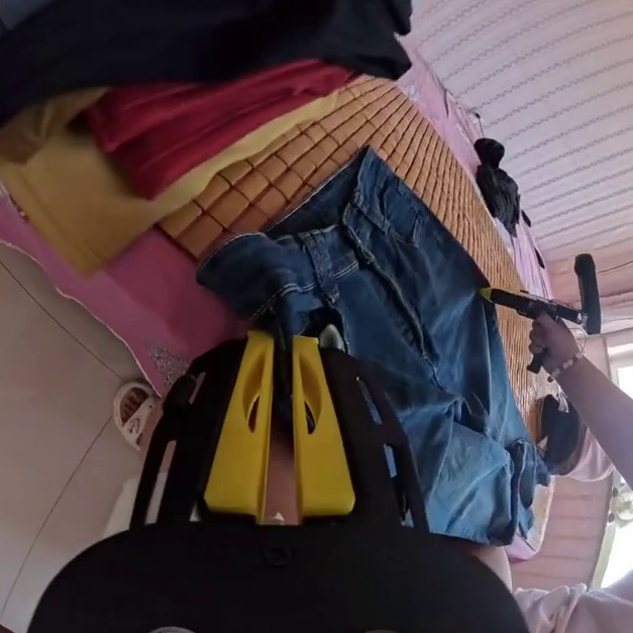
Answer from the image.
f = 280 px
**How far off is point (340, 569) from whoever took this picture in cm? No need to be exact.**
That's 4 cm.

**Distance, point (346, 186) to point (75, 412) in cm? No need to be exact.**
Looks like 78 cm.

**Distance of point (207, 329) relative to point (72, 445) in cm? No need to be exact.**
65 cm or so.

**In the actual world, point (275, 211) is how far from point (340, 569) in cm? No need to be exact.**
About 31 cm, straight-line.

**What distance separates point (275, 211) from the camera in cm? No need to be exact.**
Estimated at 30 cm.

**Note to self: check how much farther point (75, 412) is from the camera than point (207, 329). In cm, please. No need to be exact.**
Around 28 cm, I think.

